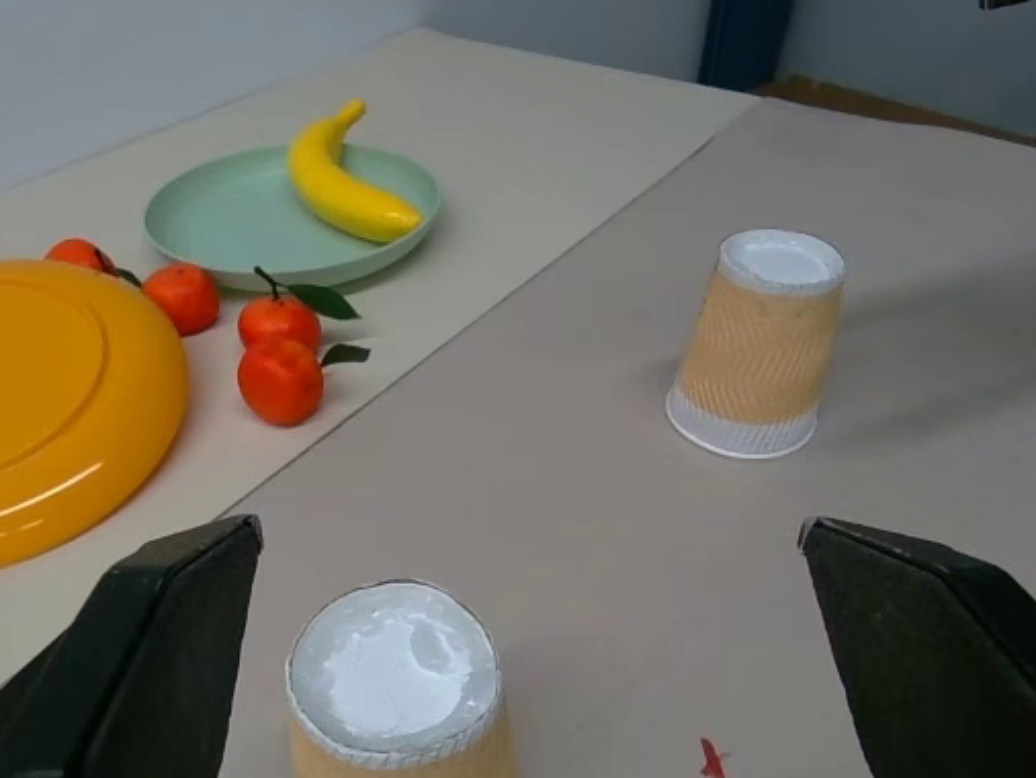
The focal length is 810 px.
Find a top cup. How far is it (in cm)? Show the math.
Location: (744, 398)
Edges: (727, 456), (801, 234)
Span in the image = sqrt((801 - 727)^2 + (456 - 234)^2) = 234 px
Physical span: about 10.1 cm
Distance from the camera = focal length * physical span / span in the image = 810 * 10.1 / 234 = 35.0 cm
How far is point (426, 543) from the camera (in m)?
0.341
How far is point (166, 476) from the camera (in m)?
0.373
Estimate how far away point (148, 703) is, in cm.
6.9
